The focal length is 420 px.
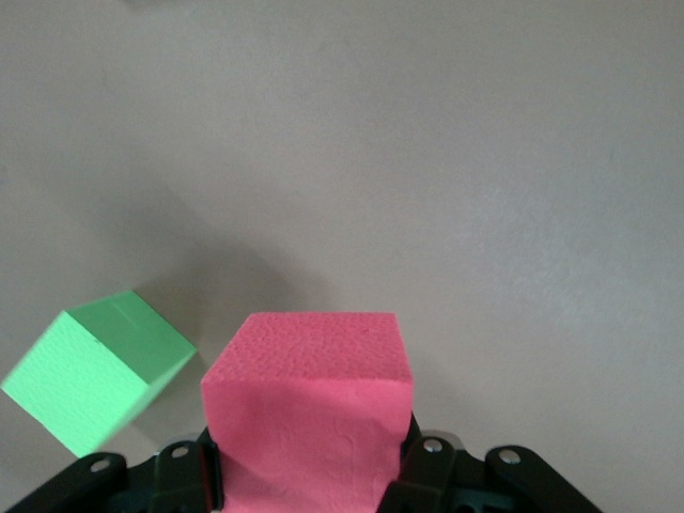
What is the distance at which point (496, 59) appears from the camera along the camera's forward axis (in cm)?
25.0

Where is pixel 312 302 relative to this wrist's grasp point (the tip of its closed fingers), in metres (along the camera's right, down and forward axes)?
(-0.010, -0.030, 0.107)

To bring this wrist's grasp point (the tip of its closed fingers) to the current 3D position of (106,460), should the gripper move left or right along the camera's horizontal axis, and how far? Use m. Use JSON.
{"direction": "left", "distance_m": 0.052}

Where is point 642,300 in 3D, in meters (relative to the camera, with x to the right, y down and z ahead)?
(0.189, 0.027, 0.259)

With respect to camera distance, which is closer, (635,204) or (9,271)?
(635,204)

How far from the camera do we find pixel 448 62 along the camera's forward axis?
25.2 centimetres

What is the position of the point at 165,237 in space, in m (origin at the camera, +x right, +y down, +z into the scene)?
(-0.118, -0.013, 0.272)

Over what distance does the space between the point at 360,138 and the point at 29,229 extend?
0.759 ft

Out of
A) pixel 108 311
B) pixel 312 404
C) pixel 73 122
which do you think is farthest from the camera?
pixel 73 122

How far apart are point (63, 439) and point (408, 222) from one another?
0.763 ft

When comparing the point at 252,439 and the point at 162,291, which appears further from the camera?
the point at 162,291

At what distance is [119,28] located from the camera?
26.1 centimetres

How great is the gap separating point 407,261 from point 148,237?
6.75 inches

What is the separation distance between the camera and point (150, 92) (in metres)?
0.264

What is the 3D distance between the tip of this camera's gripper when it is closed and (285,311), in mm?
114

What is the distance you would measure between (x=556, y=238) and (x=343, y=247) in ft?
0.439

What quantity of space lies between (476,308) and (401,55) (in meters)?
0.165

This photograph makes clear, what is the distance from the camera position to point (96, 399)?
0.221 metres

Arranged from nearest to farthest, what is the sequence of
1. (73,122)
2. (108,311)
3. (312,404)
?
(312,404) < (108,311) < (73,122)

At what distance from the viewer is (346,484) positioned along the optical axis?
120mm

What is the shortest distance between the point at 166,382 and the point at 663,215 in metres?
0.332

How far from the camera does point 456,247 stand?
0.860ft

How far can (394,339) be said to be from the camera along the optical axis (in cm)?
14.3

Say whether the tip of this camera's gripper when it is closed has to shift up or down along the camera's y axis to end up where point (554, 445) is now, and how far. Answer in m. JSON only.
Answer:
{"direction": "down", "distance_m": 0.064}

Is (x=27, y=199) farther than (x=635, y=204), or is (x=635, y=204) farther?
(x=27, y=199)

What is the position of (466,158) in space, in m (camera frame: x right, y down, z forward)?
(0.076, -0.062, 0.257)

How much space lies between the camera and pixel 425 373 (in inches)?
10.66
